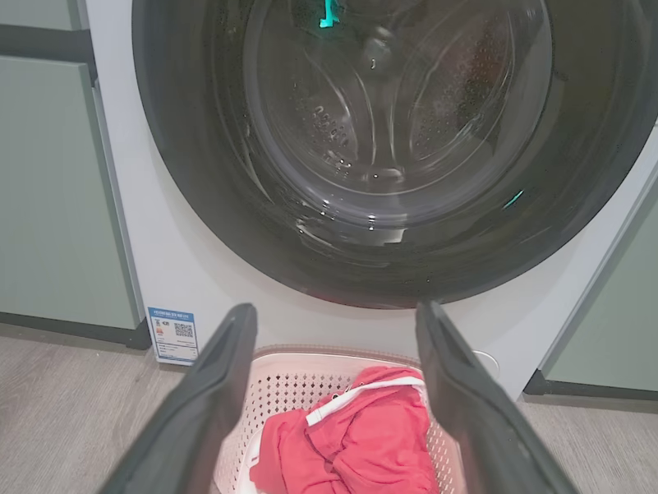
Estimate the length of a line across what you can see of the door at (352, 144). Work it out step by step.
Real span ≈ 48.4 cm
Edge pixels: (157, 144), (643, 144)
Span in the image = 643 - 157 = 486 px
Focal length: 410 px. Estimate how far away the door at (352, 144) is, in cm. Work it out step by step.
Distance from the camera = focal length * real span / span in the image = 410 * 48.4 / 486 = 40.8 cm
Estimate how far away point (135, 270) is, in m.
0.573
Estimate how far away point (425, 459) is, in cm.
54.3
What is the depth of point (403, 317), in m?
0.582
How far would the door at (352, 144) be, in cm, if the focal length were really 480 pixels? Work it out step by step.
Distance from the camera = focal length * real span / span in the image = 480 * 48.4 / 486 = 47.8 cm
